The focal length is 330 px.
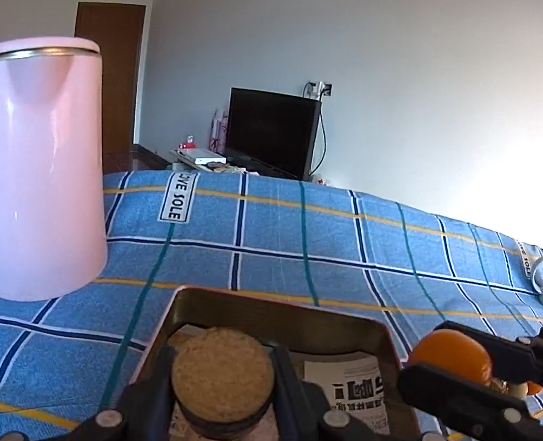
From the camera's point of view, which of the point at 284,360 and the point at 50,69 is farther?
the point at 50,69

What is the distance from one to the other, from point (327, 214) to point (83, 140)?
11.93 inches

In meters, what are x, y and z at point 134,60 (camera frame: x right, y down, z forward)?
(-1.663, -2.168, 3.700)

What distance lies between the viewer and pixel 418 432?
14.0 centimetres

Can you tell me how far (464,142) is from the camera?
1203 mm

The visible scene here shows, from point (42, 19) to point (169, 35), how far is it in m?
1.579

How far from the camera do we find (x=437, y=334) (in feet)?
0.384

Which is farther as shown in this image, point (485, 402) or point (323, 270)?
point (323, 270)

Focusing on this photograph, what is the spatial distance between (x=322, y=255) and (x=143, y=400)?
0.323m

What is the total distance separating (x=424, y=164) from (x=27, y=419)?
1536mm

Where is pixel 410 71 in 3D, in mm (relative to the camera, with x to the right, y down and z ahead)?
(659, -708, 1333)

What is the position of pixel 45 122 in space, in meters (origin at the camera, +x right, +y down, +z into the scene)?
(-0.158, -0.078, 0.192)

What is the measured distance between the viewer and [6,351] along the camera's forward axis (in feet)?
0.526

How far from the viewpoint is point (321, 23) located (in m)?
1.674

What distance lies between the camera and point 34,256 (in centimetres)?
21.6

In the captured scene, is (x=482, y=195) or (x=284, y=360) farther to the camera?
(x=482, y=195)

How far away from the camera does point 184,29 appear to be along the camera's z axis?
291.3cm

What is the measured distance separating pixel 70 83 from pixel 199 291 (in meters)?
0.182

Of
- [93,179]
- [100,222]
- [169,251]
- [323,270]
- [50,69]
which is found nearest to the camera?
[50,69]

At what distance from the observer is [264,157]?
192.5 centimetres

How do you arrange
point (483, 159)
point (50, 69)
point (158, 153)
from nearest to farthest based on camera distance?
point (50, 69), point (483, 159), point (158, 153)

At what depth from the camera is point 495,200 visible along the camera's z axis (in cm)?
112.5

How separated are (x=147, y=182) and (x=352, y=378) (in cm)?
32.8
